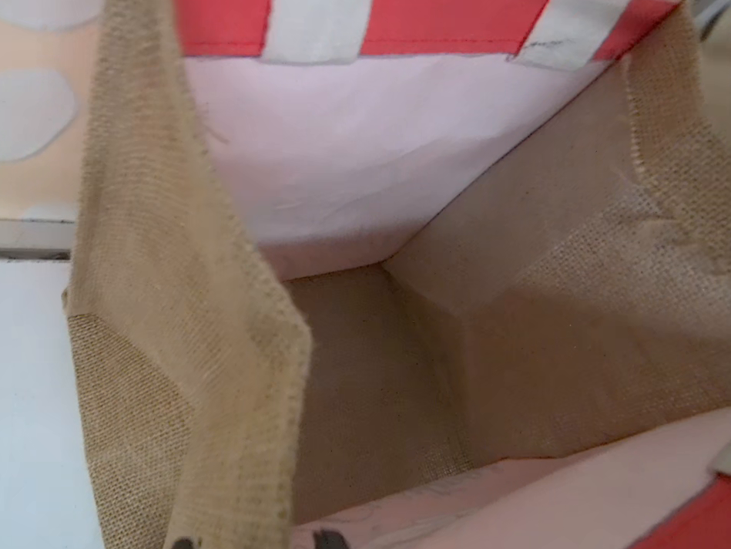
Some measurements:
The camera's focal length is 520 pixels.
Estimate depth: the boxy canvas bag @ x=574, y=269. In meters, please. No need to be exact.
0.30
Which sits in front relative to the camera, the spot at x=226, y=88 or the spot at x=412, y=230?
spot at x=226, y=88
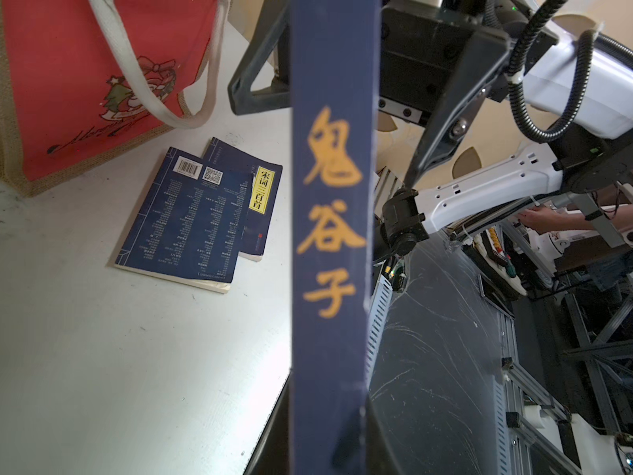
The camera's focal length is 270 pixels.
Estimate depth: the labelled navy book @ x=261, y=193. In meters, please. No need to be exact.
0.46
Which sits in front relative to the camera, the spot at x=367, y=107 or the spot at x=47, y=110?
spot at x=367, y=107
